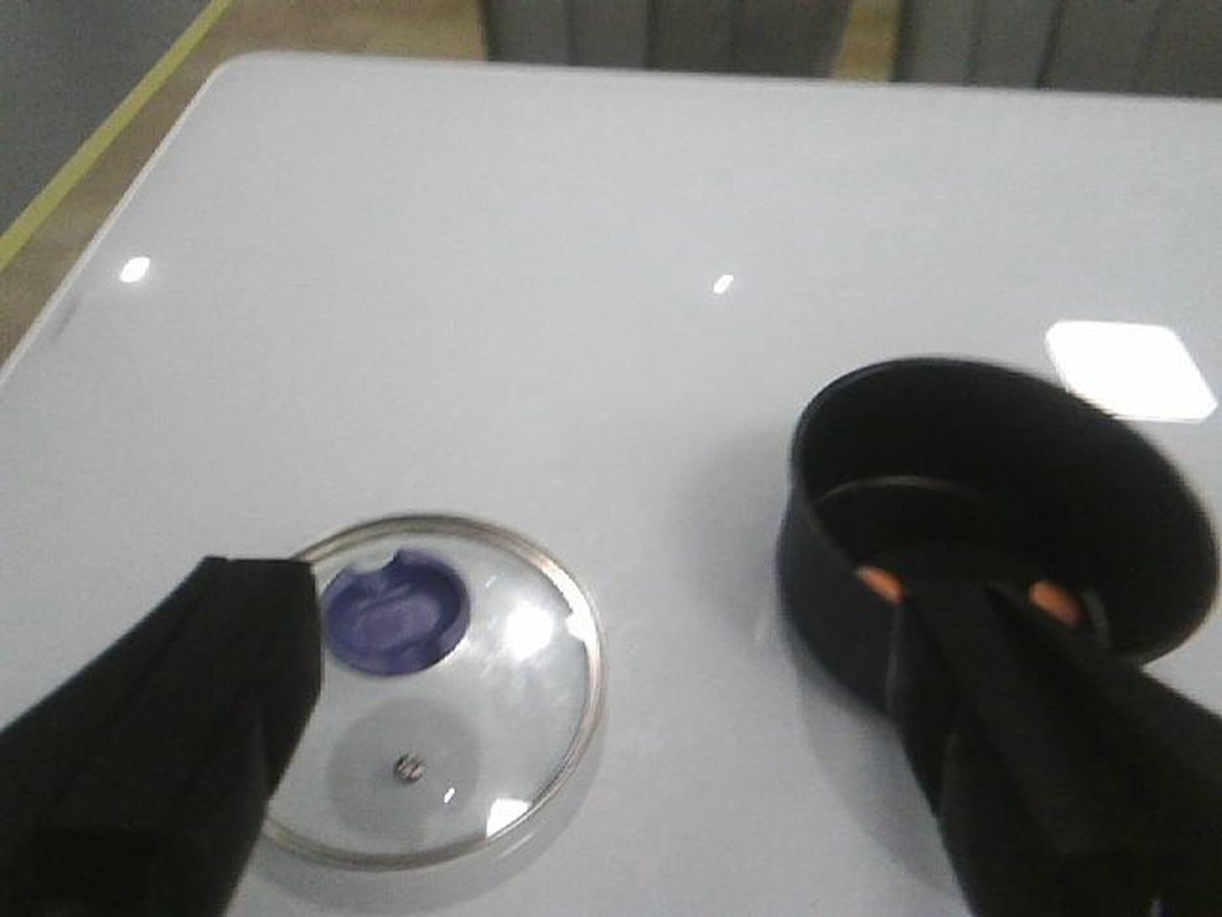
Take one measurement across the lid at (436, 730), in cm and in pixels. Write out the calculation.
True size: about 16.2 cm
Edge pixels: (420, 864), (462, 520)
Apparent size = sqrt((462 - 420)^2 + (864 - 520)^2) = 347 px
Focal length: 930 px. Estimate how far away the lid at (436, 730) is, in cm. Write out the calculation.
Distance = focal length * true size / apparent size = 930 * 16.2 / 347 = 43.4 cm
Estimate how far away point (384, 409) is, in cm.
52.4
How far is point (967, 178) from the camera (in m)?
0.73
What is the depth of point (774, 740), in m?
0.40
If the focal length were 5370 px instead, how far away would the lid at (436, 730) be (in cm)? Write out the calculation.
Distance = focal length * true size / apparent size = 5370 * 16.2 / 347 = 250.7 cm
